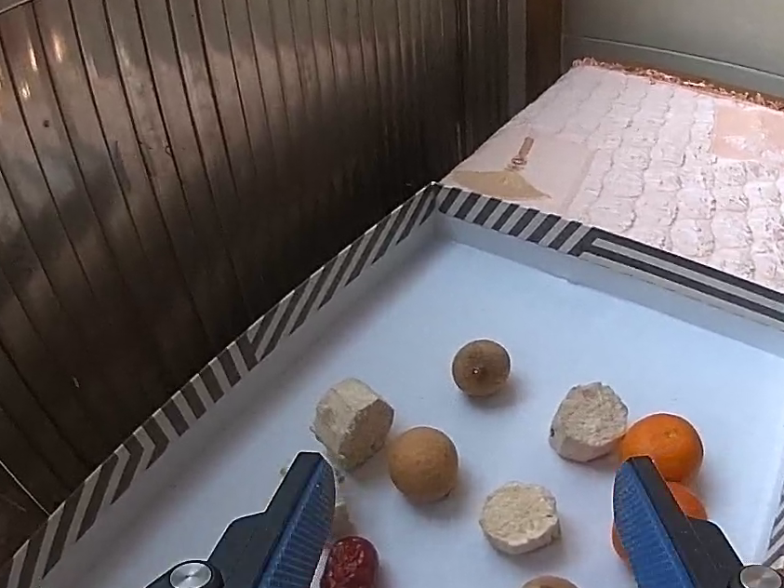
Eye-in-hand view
Could you tell me the width of the round grainy beige puck at (517, 518)? -> About 0.027 m.
